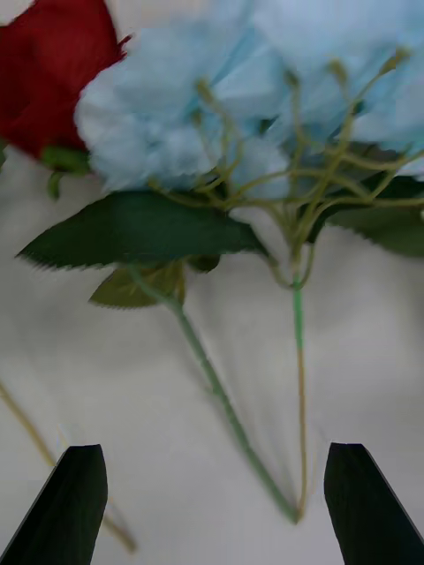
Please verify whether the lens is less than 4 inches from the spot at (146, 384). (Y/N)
N
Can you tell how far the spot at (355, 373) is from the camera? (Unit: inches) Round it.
It's 8 inches away.
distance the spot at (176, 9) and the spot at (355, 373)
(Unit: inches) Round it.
About 9 inches.
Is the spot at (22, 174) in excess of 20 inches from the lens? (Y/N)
N
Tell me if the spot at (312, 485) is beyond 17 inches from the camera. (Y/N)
N
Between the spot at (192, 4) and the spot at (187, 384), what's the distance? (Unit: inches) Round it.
Around 9 inches, point to point.
